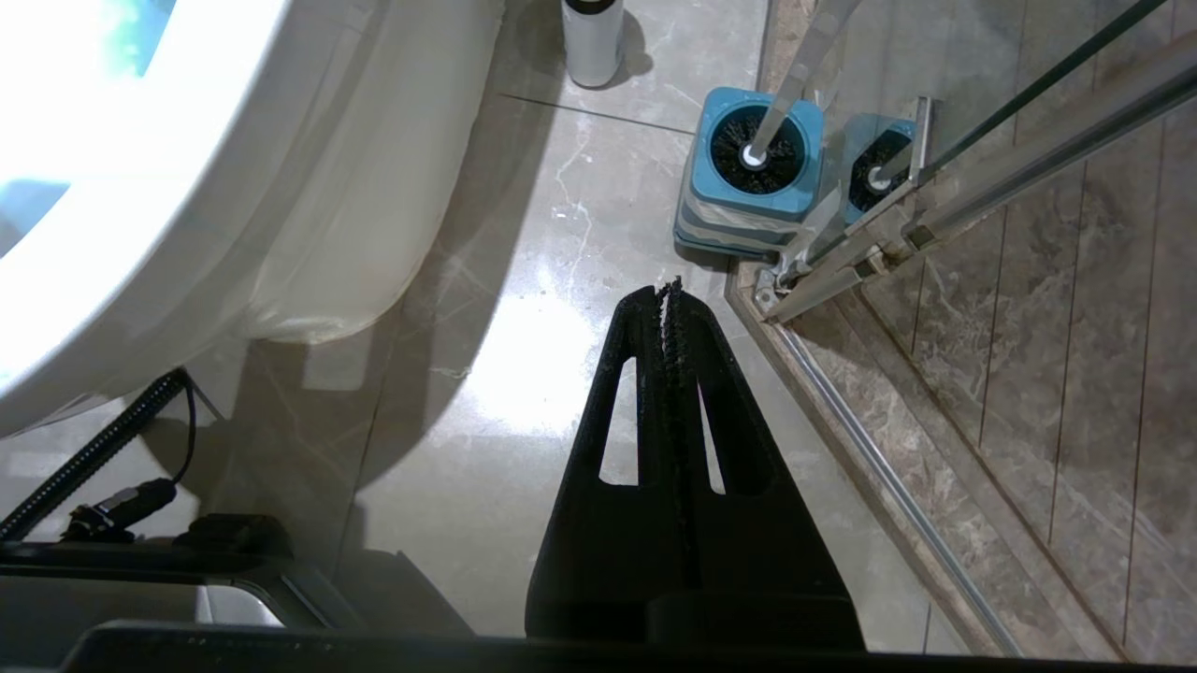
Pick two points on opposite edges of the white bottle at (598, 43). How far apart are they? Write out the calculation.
Real size ~ 5.9 cm
Opposite edges: (565, 43), (622, 43)
Apparent size = 622 - 565 = 57 px
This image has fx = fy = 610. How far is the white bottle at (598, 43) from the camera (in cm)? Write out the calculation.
Distance from the camera = focal length * real size / apparent size = 610 * 5.9 / 57 = 63.1 cm
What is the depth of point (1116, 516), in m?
0.611
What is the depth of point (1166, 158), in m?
0.677
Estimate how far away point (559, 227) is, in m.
0.664
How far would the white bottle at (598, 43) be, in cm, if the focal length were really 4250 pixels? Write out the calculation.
Distance from the camera = focal length * real size / apparent size = 4250 * 5.9 / 57 = 439.9 cm
